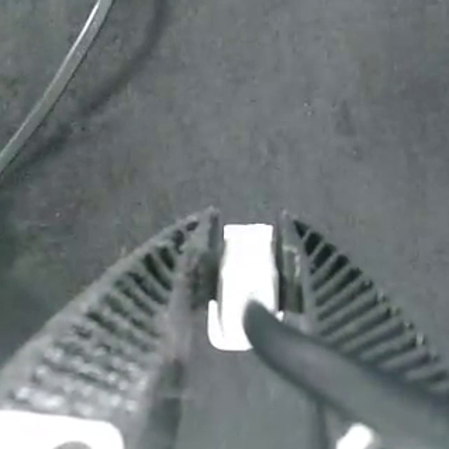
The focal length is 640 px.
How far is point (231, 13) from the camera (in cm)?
22.4
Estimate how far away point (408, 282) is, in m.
0.216
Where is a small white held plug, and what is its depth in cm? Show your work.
Pixel: (242, 277)
Edges: (217, 287), (277, 287)
Span in pixels = 277 − 217 = 60 px
Actual span ≈ 1.1 cm
Distance from the camera = focal length × actual span / span in pixels = 640 × 1.1 / 60 = 11.7 cm
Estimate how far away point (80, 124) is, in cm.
22.3
